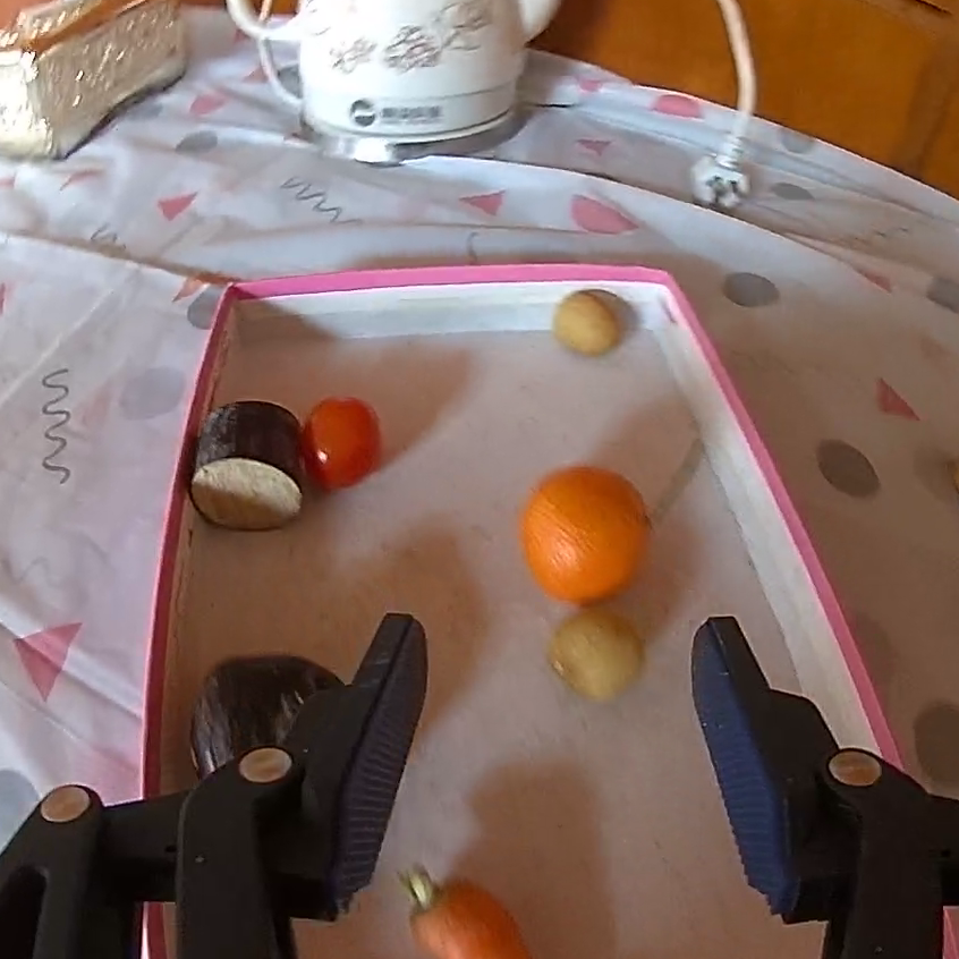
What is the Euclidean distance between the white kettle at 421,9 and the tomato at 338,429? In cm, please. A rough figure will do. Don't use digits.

Twenty-six centimetres.

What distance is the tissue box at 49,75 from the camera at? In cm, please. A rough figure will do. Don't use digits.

Thirty-three centimetres.

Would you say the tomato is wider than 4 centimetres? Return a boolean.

False

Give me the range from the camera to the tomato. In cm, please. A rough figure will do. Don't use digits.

Twenty-one centimetres.

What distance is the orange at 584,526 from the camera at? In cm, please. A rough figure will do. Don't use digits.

Nineteen centimetres.

